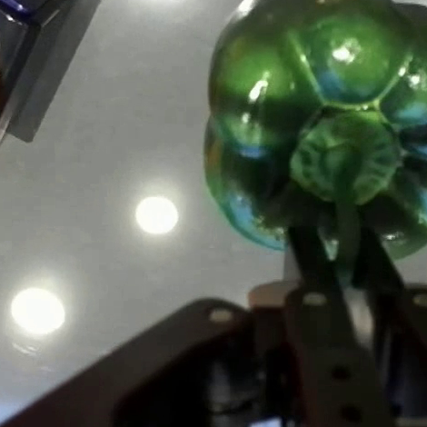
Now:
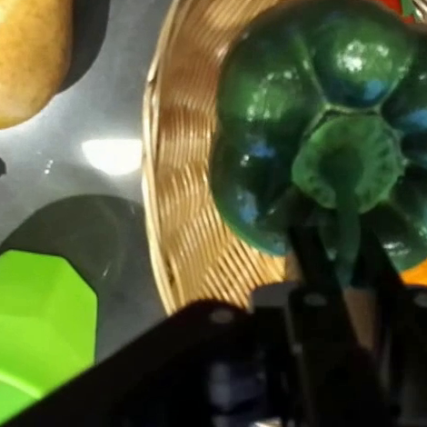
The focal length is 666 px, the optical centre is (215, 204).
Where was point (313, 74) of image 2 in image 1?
moved
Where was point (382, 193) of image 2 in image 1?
moved
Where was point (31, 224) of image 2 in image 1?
out of view
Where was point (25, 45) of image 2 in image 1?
out of view
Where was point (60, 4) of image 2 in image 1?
out of view
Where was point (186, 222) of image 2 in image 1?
out of view
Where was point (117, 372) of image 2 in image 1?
on the gripper
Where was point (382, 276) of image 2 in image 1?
on the gripper
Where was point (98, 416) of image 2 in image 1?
on the gripper
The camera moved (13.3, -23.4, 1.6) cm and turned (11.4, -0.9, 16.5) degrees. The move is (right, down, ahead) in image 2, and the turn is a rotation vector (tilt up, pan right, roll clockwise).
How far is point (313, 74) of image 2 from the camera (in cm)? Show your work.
In image 1: it moved, so can't triangulate
Depth by eye ≈ 17.3 cm
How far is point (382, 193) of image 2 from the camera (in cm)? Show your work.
In image 1: it moved, so can't triangulate
Depth by eye ≈ 18.6 cm
